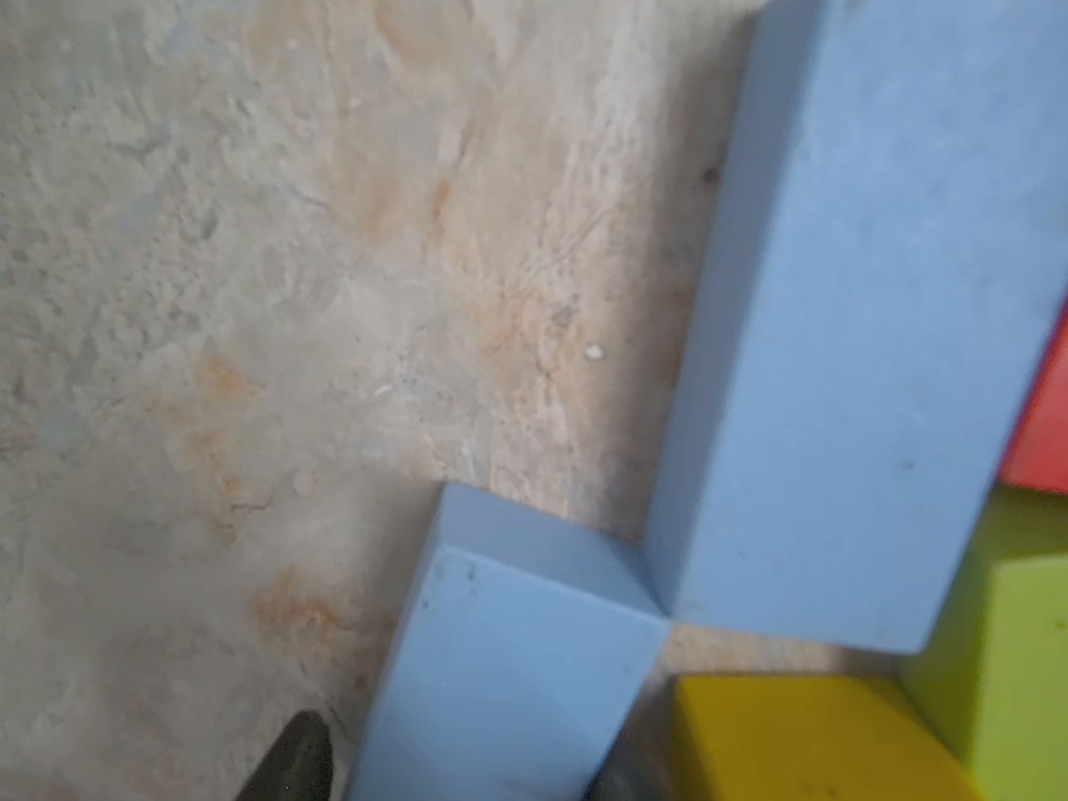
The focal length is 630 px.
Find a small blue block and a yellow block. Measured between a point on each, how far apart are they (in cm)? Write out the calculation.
Small blue block: at (486, 711), depth ≈ 7.3 cm
Yellow block: at (831, 790), depth ≈ 6.9 cm
Offset across the image ≈ 3.8 cm
Depth offset = 7.3 - 6.9 = 0.4 cm
Total distance = sqrt(offset across the image^2 + depth offset^2) = sqrt(3.8^2 + 0.4^2) = 3.8 cm
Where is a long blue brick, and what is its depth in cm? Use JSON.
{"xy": [899, 317], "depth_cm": 5.8}
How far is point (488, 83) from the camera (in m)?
0.067
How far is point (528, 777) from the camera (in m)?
0.076
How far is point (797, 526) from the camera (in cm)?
6.4
